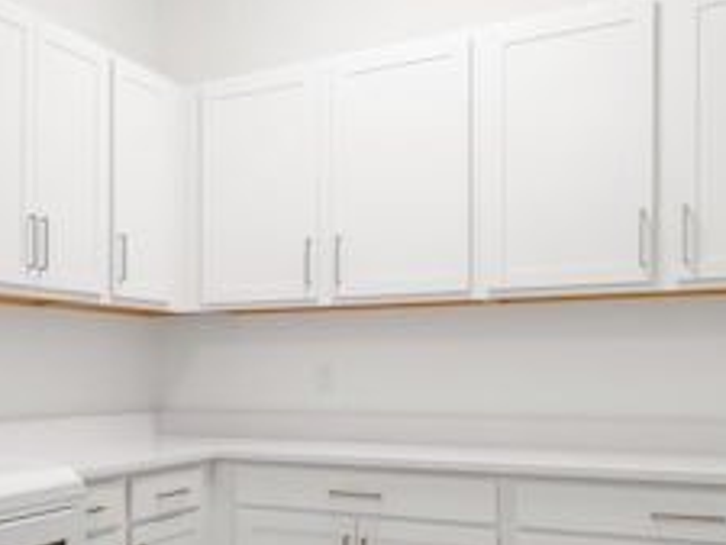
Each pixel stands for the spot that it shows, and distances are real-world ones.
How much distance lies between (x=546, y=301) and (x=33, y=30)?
1941 millimetres

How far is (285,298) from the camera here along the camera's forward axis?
3.59 m

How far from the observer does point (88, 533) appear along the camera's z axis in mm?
2570

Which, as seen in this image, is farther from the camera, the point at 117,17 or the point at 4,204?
the point at 117,17

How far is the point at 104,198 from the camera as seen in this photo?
10.6ft

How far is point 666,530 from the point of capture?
2901 mm

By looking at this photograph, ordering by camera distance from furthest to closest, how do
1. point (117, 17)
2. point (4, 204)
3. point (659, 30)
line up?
point (117, 17) → point (659, 30) → point (4, 204)

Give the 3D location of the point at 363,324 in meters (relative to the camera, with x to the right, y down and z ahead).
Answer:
(-0.02, 0.21, 3.84)

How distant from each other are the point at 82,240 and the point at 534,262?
1.48 meters

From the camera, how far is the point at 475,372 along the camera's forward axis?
3.68 meters

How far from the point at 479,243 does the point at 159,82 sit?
134 centimetres

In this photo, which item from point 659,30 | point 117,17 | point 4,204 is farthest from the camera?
point 117,17

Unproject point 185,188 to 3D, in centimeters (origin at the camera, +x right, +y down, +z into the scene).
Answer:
(-72, -34, 378)

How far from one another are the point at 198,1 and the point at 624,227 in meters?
2.08

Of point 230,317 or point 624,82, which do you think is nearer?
point 624,82

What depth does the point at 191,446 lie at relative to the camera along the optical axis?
11.4 ft

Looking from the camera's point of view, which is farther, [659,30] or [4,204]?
[659,30]

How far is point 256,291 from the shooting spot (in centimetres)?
362

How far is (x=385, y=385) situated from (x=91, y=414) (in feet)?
3.78

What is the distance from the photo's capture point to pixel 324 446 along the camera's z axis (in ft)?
11.8

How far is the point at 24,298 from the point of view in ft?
9.38

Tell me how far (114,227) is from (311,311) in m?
0.88

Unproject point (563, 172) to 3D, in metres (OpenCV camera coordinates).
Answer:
(0.59, -0.31, 3.35)
